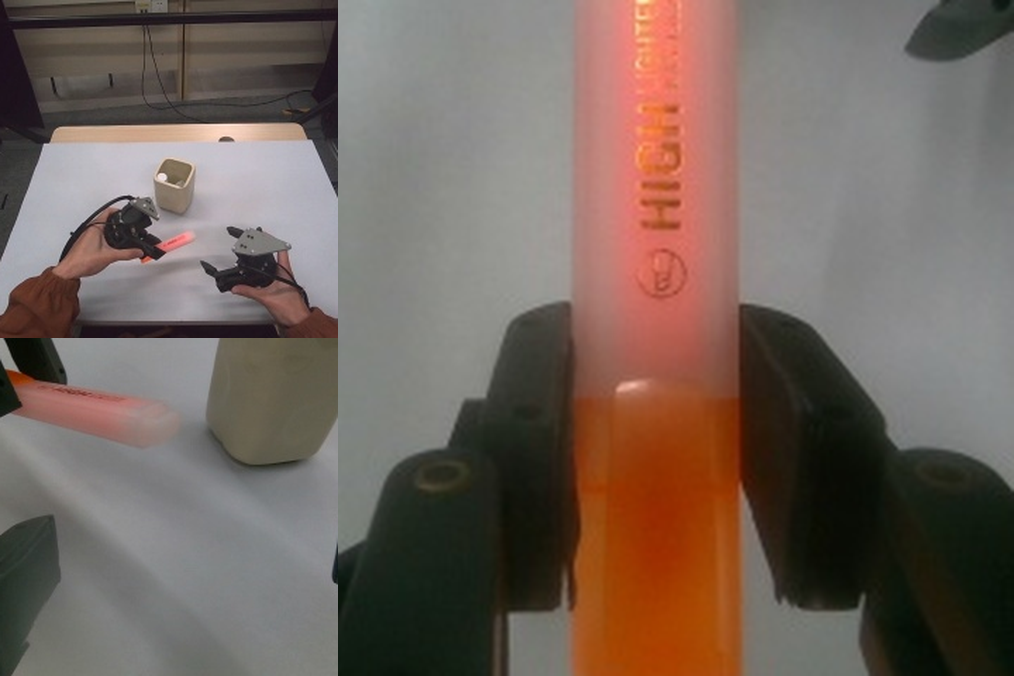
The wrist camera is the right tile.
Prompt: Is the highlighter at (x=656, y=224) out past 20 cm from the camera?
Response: no

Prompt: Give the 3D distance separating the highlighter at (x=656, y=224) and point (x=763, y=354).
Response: Close to 2 cm.

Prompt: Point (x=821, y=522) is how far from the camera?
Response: 8 cm from the camera.

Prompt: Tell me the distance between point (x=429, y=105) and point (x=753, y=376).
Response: They're about 13 cm apart.

